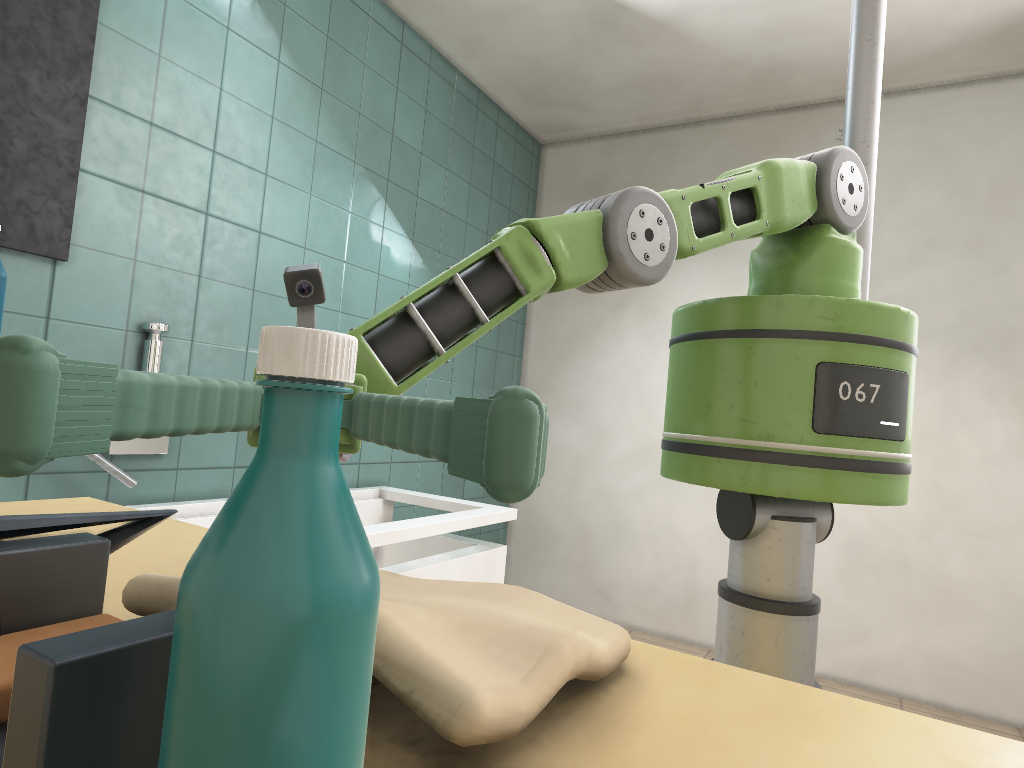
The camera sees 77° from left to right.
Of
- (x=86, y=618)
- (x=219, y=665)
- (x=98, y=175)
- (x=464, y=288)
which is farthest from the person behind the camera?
(x=98, y=175)

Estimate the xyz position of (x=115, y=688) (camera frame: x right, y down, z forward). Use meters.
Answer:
(-0.139, 0.107, 0.226)

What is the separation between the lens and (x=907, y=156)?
292.2 cm

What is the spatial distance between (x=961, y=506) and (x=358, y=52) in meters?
3.100

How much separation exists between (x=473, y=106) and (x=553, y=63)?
472mm

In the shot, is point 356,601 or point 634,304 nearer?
point 356,601

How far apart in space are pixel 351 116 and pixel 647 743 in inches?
102.20

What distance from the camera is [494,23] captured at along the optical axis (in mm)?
2723

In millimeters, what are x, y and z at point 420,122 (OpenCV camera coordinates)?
(-411, -1175, 2891)

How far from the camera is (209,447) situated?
81.36 inches

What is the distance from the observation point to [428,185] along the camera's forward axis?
2965 millimetres

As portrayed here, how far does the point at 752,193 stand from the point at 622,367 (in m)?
2.698

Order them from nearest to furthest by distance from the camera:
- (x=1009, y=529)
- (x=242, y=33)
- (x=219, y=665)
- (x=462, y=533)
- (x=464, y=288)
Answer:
(x=219, y=665) → (x=464, y=288) → (x=242, y=33) → (x=1009, y=529) → (x=462, y=533)

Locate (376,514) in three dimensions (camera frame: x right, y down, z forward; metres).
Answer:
(-0.559, 0.539, 2.657)

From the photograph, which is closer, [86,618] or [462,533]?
[86,618]

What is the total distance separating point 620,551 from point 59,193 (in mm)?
2842

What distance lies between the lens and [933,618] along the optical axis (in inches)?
107.33

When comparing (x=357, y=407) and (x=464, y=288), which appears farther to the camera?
(x=464, y=288)

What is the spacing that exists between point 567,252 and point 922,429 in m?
2.793

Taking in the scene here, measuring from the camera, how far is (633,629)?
11.006 ft

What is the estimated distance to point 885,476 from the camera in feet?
2.685

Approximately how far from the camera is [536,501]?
3696 mm

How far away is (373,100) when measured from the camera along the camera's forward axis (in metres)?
2.626
